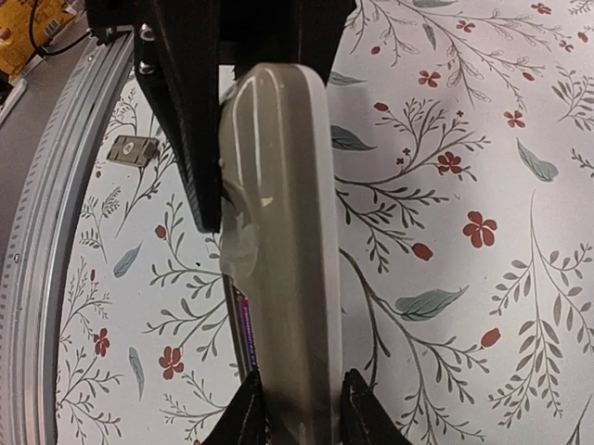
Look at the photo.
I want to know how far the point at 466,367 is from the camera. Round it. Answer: 11 cm.
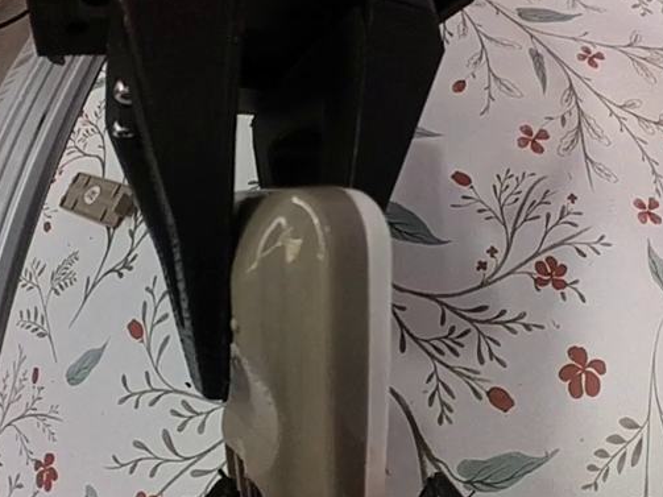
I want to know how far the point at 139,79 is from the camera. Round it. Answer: 6 cm.
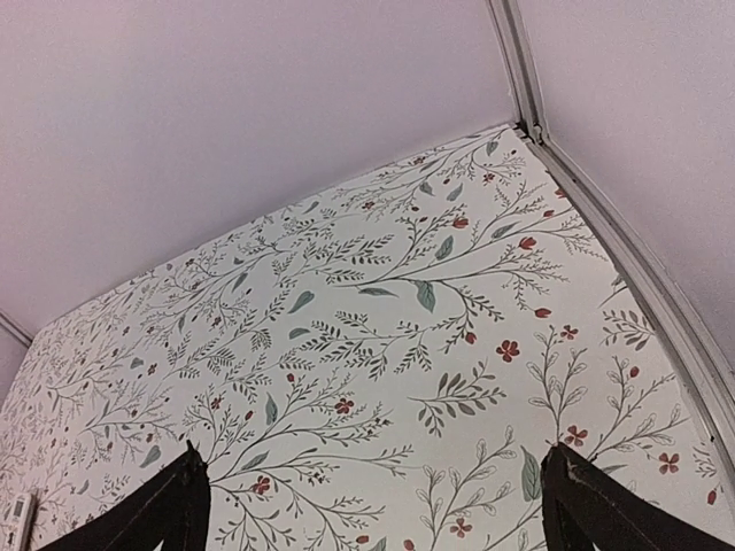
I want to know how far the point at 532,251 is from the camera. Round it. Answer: 31 cm.
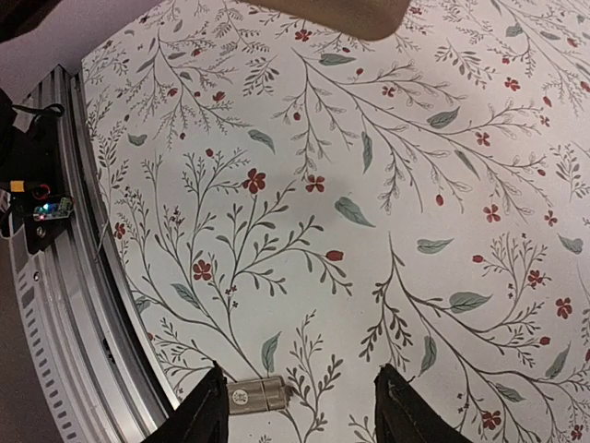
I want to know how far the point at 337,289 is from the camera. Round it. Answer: 20 cm.
